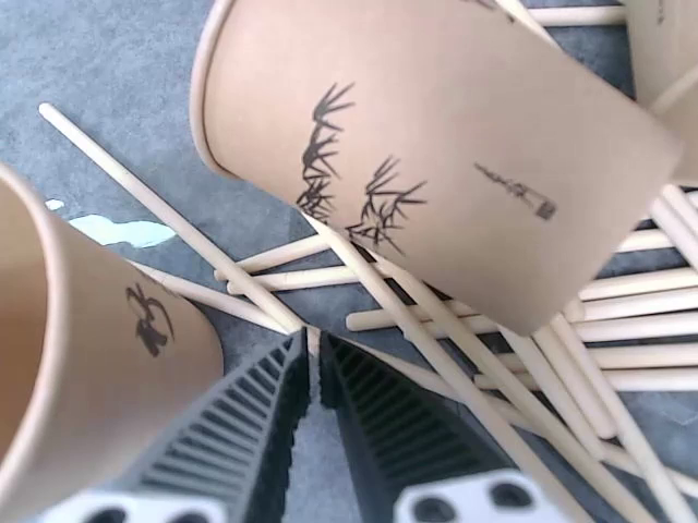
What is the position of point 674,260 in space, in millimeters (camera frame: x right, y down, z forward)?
(100, -1, 150)

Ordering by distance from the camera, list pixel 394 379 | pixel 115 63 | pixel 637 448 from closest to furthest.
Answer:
pixel 394 379
pixel 637 448
pixel 115 63

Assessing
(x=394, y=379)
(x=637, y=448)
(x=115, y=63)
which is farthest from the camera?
(x=115, y=63)

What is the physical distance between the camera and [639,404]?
0.461 ft

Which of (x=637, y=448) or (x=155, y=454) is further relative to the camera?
(x=637, y=448)

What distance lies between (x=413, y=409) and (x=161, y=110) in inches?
5.75

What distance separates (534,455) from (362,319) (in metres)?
0.06

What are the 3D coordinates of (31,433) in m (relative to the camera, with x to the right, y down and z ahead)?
(-0.051, 0.027, 0.080)

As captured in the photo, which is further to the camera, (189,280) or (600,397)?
(189,280)

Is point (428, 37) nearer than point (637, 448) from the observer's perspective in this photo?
Yes

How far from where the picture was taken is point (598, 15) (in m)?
0.16

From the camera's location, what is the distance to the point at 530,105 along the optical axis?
95 millimetres

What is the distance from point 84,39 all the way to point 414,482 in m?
0.20

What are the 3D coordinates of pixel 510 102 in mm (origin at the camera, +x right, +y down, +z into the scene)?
(32, -31, 96)

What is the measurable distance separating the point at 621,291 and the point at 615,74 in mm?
74

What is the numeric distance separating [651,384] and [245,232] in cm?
13.1

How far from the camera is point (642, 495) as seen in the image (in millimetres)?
136

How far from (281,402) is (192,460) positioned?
23mm

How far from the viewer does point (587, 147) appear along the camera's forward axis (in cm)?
9.5

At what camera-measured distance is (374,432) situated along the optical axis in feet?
0.30

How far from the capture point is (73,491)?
3.65 inches

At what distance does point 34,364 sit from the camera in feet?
0.54

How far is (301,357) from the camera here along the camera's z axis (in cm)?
12.3
